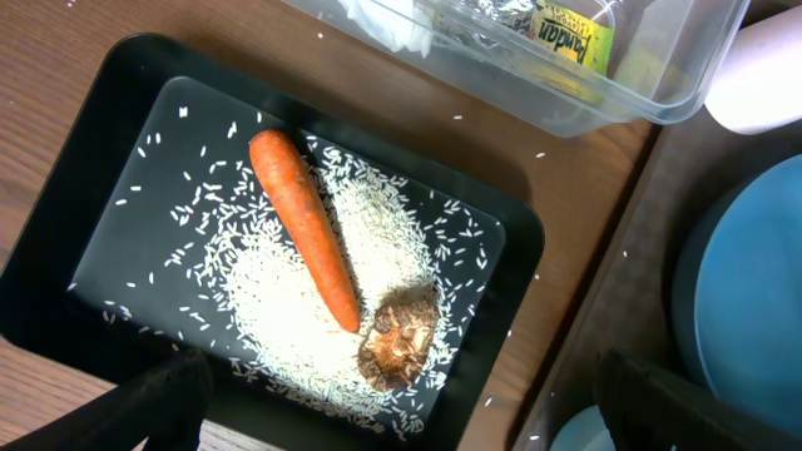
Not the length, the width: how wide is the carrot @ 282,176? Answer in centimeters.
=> 2.3 centimeters
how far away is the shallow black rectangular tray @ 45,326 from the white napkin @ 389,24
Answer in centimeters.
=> 27.4 centimeters
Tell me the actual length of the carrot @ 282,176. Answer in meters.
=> 0.133 meters
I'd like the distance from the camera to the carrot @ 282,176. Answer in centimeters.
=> 24.1 centimeters
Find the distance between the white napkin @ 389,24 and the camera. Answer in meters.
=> 0.233 meters
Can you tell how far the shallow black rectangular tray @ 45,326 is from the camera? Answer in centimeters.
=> 24.4 centimeters
